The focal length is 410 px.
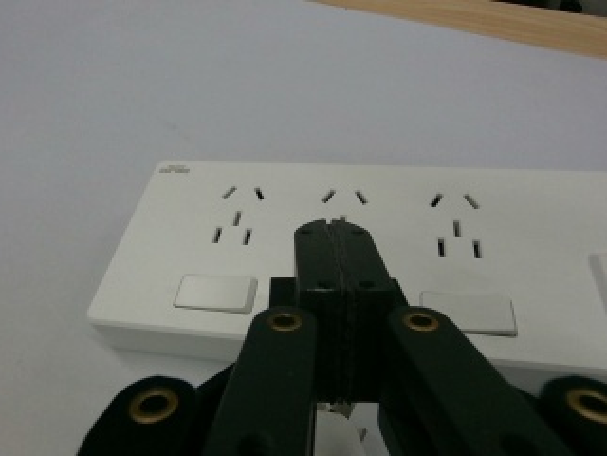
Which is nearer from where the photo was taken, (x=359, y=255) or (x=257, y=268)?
(x=359, y=255)

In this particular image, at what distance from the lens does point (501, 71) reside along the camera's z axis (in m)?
0.258

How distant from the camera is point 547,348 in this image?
0.129 meters

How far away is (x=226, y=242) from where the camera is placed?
0.165 m

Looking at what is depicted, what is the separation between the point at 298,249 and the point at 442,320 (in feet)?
0.112

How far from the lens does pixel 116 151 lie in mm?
247

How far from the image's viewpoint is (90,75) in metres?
0.307

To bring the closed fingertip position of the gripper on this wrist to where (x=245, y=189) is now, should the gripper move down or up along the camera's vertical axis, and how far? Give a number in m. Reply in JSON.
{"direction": "up", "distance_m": 0.024}

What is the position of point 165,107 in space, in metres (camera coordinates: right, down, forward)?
(-0.091, -0.080, 0.270)

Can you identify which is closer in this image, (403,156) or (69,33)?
(403,156)

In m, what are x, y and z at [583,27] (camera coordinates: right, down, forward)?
(0.211, -0.151, 0.314)

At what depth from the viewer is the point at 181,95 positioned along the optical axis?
27.7cm

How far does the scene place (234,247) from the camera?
0.535 ft

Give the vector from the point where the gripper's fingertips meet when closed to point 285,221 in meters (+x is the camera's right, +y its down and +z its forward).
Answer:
(-0.014, -0.009, 0.057)

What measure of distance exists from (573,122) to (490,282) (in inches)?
5.39

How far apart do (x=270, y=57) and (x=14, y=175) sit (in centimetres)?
18.3

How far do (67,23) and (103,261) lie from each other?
29.0 cm

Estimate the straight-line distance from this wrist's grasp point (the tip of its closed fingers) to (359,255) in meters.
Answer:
0.023

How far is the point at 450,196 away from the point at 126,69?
26.1cm

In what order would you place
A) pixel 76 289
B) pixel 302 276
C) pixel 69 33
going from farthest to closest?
1. pixel 69 33
2. pixel 76 289
3. pixel 302 276

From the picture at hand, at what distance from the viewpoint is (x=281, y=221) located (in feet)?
0.556

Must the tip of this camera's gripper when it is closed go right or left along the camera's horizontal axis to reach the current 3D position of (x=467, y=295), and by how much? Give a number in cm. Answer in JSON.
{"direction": "right", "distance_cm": 5.0}

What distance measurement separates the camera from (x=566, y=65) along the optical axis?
25.5cm

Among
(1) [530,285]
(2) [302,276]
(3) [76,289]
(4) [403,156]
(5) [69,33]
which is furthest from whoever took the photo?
(5) [69,33]

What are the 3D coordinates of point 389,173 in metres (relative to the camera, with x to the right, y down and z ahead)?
(0.037, -0.023, 0.180)

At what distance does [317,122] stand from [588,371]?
17.8 cm

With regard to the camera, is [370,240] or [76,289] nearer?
[370,240]
